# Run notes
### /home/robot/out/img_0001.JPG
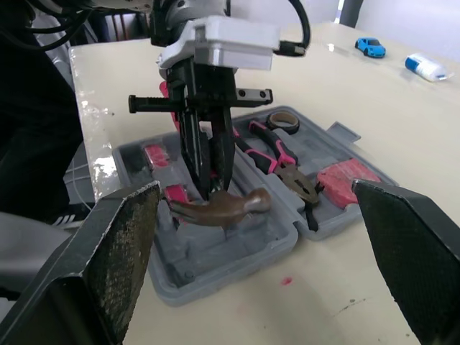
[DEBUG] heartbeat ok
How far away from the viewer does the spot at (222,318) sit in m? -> 0.193 m
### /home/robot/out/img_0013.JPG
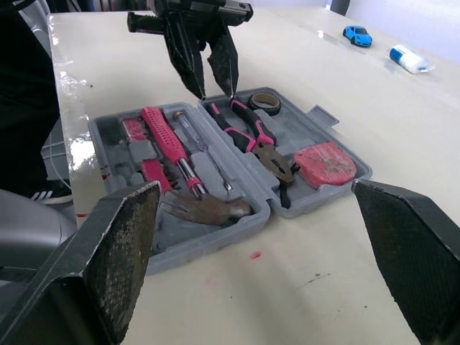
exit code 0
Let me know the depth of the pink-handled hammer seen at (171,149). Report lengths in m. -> 0.282 m
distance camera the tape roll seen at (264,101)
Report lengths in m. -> 0.371 m
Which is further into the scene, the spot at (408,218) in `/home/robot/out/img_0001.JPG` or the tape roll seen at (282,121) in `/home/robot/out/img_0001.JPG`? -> the tape roll seen at (282,121) in `/home/robot/out/img_0001.JPG`
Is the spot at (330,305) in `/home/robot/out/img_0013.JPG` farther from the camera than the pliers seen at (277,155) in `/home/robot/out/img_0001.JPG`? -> nope
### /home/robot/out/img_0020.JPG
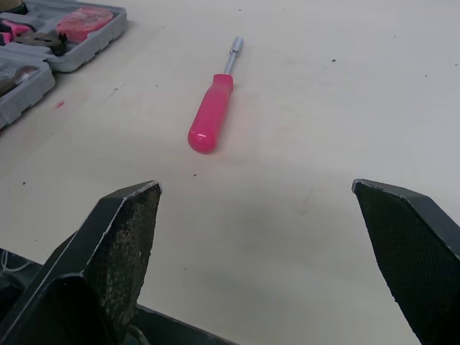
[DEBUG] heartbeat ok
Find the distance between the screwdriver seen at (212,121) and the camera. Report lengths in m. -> 0.209 m
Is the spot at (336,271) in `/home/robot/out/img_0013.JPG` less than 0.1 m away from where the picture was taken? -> nope
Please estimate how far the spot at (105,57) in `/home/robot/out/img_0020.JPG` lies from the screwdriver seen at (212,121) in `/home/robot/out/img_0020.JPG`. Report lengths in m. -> 0.164 m
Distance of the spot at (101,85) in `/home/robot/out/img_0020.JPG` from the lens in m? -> 0.260 m
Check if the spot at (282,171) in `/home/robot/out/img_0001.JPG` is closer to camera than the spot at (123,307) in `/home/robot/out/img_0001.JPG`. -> nope
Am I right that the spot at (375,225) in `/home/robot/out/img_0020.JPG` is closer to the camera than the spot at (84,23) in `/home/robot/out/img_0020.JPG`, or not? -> yep
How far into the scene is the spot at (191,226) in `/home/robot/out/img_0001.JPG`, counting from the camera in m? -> 0.235 m
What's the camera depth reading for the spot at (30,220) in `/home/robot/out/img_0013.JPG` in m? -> 0.359 m
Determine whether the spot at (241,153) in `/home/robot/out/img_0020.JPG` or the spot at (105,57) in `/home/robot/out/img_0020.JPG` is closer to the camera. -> the spot at (241,153) in `/home/robot/out/img_0020.JPG`
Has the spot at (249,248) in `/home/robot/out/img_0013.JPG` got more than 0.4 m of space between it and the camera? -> nope
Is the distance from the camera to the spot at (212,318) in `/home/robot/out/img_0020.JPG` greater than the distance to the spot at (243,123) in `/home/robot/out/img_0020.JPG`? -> nope
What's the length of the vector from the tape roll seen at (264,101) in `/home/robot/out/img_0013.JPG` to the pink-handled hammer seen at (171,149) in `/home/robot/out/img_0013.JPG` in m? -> 0.155 m
